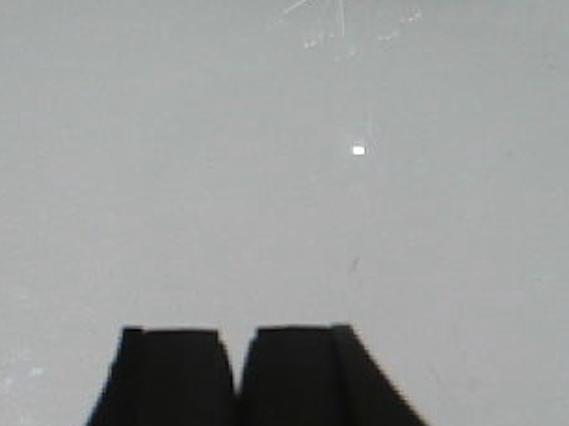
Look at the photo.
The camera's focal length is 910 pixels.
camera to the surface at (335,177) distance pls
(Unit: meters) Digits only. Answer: 0.389
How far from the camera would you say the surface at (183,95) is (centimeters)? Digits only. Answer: 43.2
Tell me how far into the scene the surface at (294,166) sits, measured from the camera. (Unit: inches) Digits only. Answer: 15.5
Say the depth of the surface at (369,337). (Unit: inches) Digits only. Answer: 12.7
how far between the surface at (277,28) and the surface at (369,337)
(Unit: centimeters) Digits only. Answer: 22.2
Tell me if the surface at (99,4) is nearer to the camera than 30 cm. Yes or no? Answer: no
